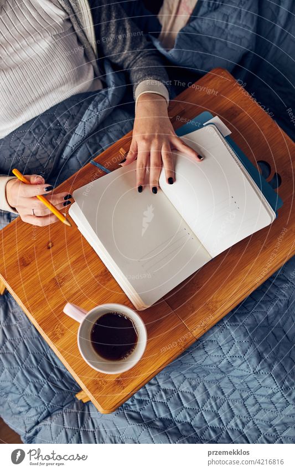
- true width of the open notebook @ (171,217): 26.6 centimetres
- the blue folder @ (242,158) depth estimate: 80.9 centimetres
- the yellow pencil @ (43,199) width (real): 0.8 centimetres
